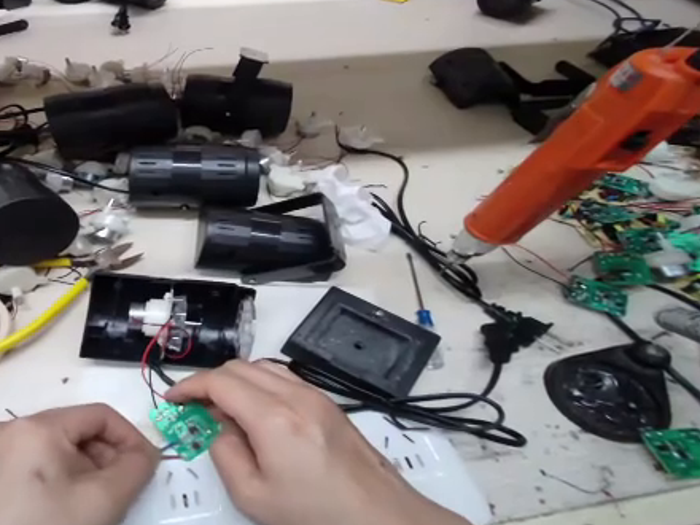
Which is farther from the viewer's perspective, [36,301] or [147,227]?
[147,227]

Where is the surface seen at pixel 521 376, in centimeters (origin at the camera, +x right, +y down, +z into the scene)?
(10.7, 10.0, 42.6)

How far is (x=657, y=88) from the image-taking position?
0.786 feet

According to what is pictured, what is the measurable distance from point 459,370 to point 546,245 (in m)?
0.18

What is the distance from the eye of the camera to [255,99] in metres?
0.45

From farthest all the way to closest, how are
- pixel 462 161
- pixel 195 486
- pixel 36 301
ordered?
pixel 462 161 → pixel 36 301 → pixel 195 486

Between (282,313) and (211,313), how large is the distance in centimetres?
5.3

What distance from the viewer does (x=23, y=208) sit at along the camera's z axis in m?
0.29

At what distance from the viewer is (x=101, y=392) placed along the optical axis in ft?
1.06

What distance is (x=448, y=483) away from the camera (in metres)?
0.34

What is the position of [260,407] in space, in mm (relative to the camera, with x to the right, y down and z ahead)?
(-44, 92, 258)

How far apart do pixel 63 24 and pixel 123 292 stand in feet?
2.00

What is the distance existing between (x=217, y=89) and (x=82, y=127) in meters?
0.14

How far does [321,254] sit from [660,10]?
910mm

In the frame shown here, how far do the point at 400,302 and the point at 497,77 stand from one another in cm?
42.4

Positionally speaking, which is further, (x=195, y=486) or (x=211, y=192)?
(x=211, y=192)

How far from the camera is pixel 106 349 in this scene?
0.31 metres

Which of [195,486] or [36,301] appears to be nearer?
[195,486]

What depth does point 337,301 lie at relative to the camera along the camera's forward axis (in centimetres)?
37.8

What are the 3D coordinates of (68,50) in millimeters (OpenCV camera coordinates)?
(-354, -365, 546)

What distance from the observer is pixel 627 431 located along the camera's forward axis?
0.42m

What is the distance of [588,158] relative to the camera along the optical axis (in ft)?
0.91

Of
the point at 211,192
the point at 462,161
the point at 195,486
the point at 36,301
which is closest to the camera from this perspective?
the point at 195,486
